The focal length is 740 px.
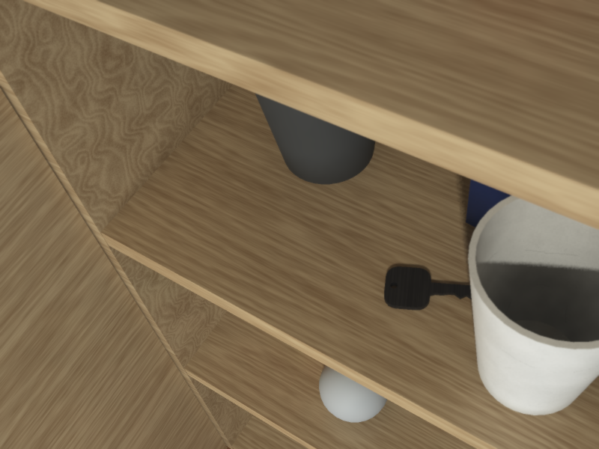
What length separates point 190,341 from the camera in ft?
2.104

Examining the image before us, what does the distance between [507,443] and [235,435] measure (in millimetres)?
506

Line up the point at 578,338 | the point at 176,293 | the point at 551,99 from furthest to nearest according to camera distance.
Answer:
the point at 176,293, the point at 578,338, the point at 551,99

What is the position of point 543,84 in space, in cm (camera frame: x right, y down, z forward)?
(7.0, -4.0, 21.0)

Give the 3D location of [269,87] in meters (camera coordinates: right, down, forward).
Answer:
(-0.010, -0.044, 0.237)

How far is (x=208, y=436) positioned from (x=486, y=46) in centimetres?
64.3

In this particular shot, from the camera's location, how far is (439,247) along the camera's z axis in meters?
0.437

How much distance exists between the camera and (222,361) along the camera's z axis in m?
0.651

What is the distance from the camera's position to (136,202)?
484mm

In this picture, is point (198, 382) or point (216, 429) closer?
point (198, 382)

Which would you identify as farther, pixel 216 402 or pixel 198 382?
pixel 216 402

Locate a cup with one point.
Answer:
[540,297]

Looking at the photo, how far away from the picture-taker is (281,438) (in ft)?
2.713

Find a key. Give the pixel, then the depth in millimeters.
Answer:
[417,288], 419 millimeters

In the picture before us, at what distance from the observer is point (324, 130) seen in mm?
420

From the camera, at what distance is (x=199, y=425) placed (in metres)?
0.749

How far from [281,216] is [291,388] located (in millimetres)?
220

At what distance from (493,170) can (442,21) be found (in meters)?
0.055

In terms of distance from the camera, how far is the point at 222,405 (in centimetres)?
76.0
